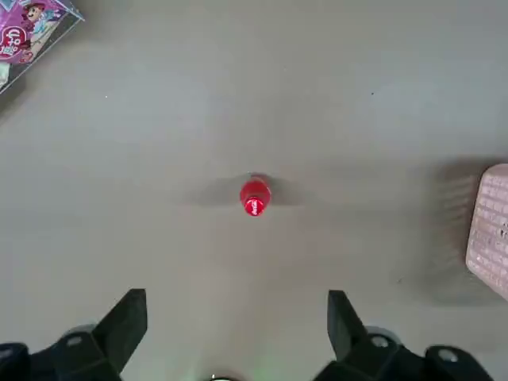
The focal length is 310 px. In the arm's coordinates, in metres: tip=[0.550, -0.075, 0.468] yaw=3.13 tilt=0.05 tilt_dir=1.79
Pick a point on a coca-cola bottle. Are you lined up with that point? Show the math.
Coca-cola bottle: pixel (254, 196)
Going straight down, the gripper lands at: (251, 187)
Gap right in the picture ≈ 0.005 m
Gap up in the picture ≈ -0.006 m
Picture right, in the arm's axes = (cos(yaw), sin(yaw)) = (cos(3.13), sin(3.13)) = (-1.000, 0.012)
Picture up, in the arm's axes = (-sin(yaw), cos(yaw)) = (-0.012, -1.000)
Move = gap right · picture right + gap up · picture up = 0.005 · (-1.000, 0.012) + (-0.006) · (-0.012, -1.000) = (-0.005, 0.006) m
Goal = tip + move = (0.550, -0.075) + (-0.005, 0.006) = (0.545, -0.069) m
Distance to move = √((-0.005)² + 0.006²) = 0.008 m
Lined up (within 0.02 m)? 0.008 < 0.02, so yes
